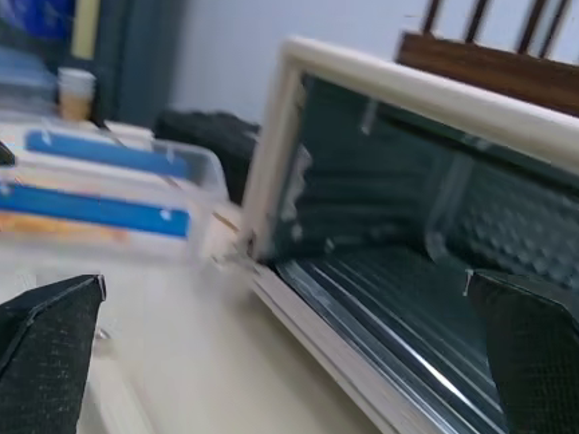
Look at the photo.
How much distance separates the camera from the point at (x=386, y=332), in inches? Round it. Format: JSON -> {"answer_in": 14}
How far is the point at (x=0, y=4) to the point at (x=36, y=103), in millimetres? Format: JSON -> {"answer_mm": 223}
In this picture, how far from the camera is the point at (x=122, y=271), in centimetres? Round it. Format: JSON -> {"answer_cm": 40}
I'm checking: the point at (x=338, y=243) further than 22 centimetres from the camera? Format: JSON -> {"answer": true}
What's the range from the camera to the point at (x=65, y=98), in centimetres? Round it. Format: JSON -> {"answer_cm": 99}
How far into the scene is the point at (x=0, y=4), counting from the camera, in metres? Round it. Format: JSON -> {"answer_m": 1.03}
